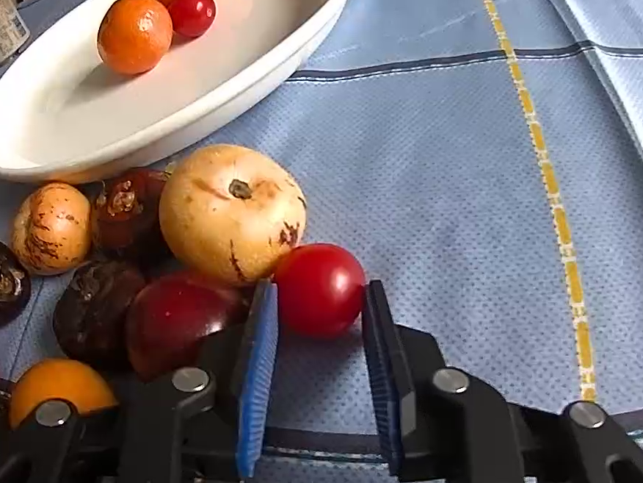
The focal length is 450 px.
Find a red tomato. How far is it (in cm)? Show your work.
Position in the image: (319, 289)
Endpoints: (319, 243), (319, 339)
Apparent size = 339 - 243 = 96 px
True size ≈ 2.6 cm
Distance from the camera = focal length × true size / apparent size = 450 × 2.6 / 96 = 12.2 cm
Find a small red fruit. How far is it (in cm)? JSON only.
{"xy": [191, 13], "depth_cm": 25.2}
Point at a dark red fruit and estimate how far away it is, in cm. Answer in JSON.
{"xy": [178, 322], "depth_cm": 11.0}
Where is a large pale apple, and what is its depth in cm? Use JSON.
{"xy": [231, 212], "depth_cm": 13.0}
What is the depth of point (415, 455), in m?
0.062
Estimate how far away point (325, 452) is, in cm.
10.7
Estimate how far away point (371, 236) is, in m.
0.151
